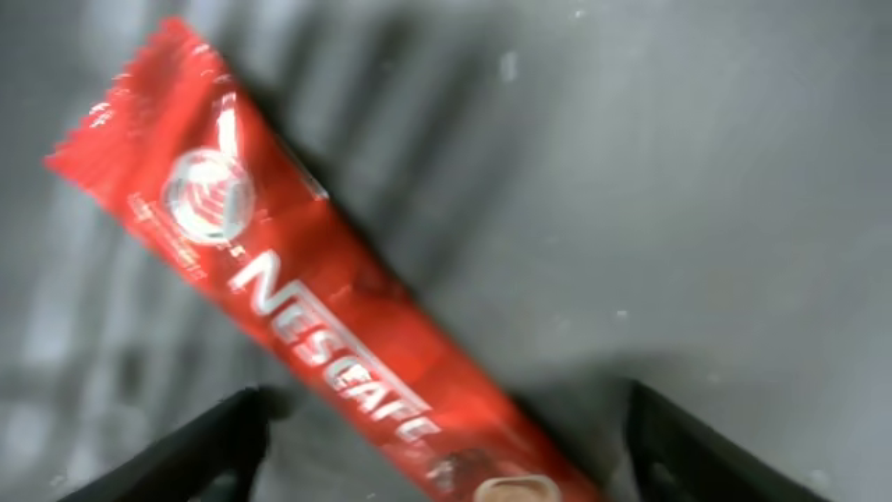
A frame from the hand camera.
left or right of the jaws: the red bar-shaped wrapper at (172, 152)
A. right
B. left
B
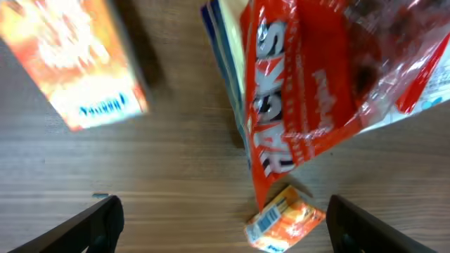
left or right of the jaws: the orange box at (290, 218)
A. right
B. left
A
